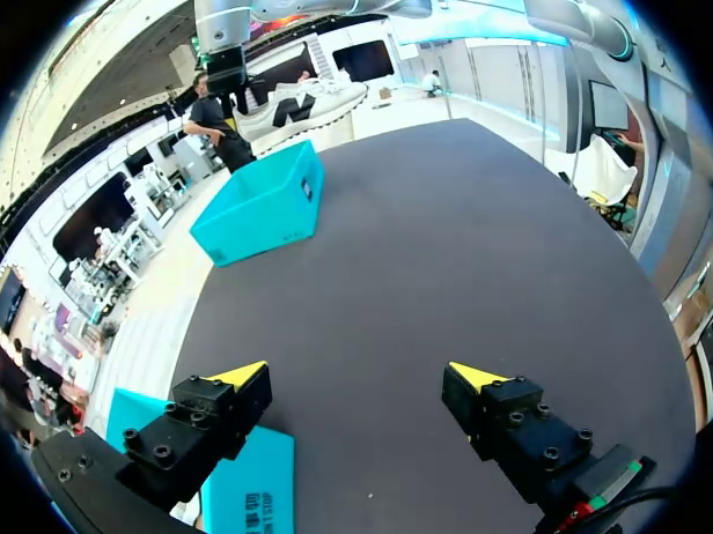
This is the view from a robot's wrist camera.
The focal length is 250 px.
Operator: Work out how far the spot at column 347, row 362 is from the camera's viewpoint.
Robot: roughly 12.4in
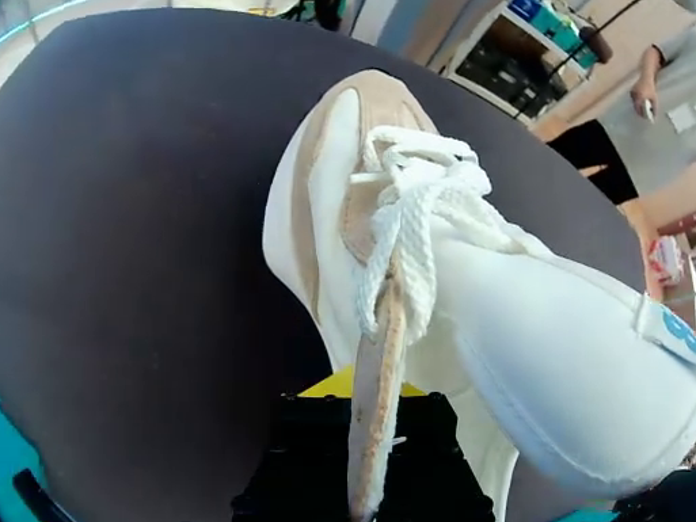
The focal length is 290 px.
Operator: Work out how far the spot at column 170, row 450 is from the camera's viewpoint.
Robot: roughly 6.3in
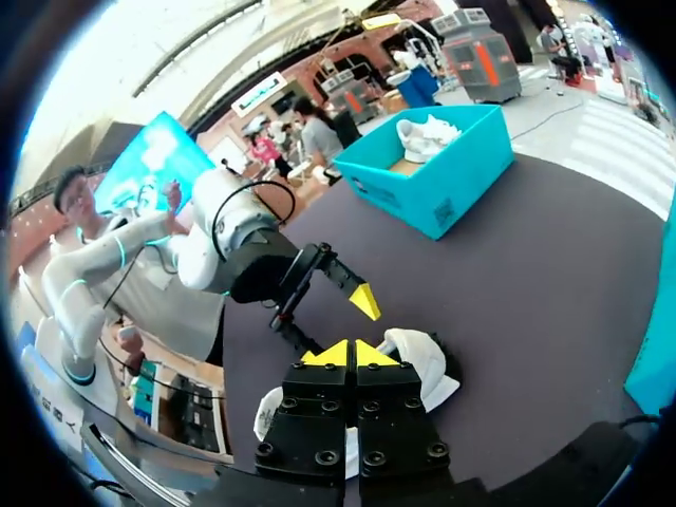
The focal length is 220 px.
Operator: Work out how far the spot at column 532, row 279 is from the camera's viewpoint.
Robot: roughly 9.3in
